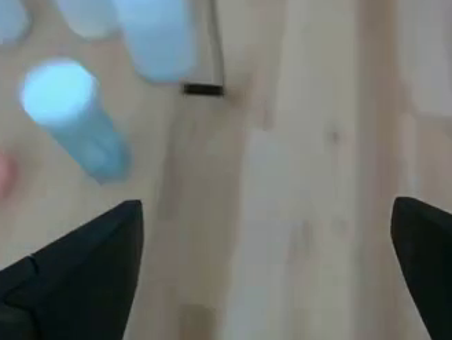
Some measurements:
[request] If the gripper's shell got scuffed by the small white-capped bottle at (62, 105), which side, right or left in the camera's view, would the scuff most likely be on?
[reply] left
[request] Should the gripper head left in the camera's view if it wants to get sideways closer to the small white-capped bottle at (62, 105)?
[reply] yes
